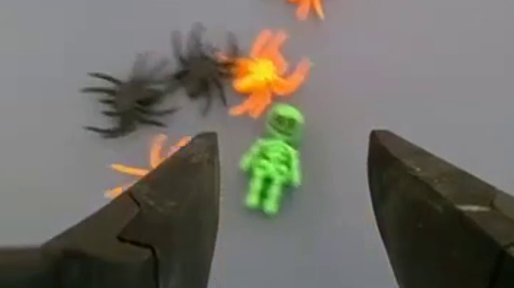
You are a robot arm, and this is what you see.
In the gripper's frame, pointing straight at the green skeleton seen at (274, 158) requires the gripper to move down.
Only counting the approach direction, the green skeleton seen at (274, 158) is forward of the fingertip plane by 0.037 metres.
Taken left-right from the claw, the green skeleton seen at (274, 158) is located 0.002 metres to the left.
